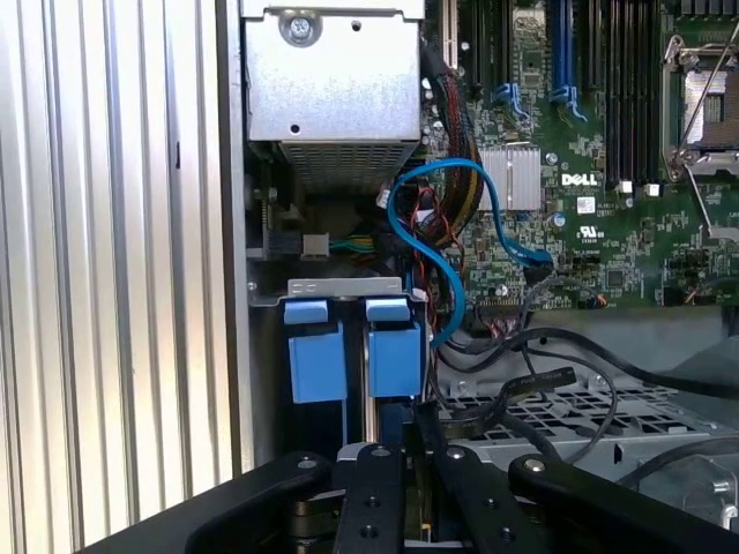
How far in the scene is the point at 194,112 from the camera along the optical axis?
31.7cm

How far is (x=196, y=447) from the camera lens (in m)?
0.325

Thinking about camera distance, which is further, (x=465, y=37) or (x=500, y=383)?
(x=500, y=383)

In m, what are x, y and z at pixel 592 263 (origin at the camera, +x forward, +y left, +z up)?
(0.326, -0.161, 0.014)

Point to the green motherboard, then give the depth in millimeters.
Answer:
(599, 173), 323 millimeters

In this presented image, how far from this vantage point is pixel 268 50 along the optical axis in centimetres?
16.1

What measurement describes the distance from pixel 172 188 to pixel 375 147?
198 mm

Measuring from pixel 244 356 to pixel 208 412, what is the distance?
0.186 metres

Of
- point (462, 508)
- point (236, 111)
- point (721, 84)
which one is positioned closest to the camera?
point (462, 508)

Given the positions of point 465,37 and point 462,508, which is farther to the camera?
point 465,37

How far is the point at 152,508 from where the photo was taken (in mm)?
323

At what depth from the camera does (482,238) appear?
318 mm

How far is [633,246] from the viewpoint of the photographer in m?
0.330

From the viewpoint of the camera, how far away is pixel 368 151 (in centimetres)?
18.2

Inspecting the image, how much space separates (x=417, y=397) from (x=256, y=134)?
4.73 inches

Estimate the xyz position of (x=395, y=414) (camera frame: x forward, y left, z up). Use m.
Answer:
(0.185, -0.011, -0.053)

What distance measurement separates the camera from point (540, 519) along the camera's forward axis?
3.96 inches

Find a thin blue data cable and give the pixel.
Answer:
(448, 275)

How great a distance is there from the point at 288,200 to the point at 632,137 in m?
0.260
